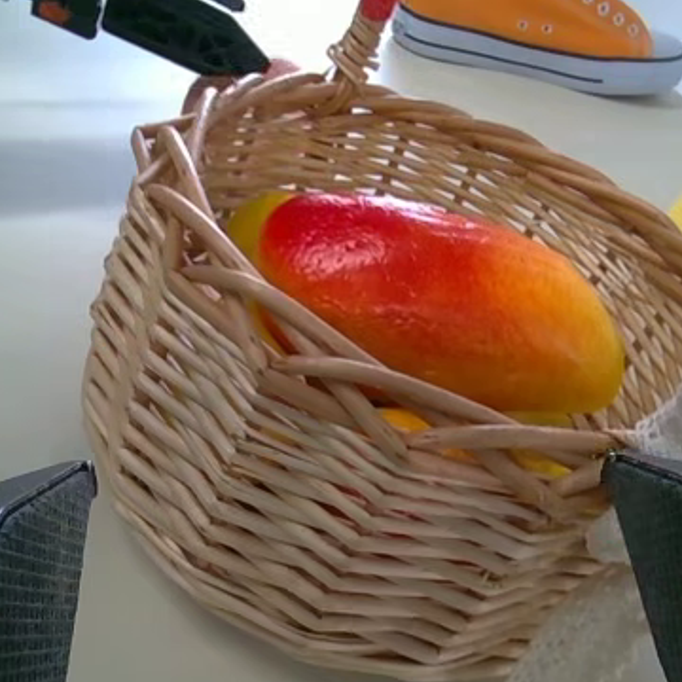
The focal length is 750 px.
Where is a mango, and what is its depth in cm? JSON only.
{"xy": [453, 300], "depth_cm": 19.8}
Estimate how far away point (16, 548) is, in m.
0.075
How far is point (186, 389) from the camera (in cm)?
18.3
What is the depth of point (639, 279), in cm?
28.7
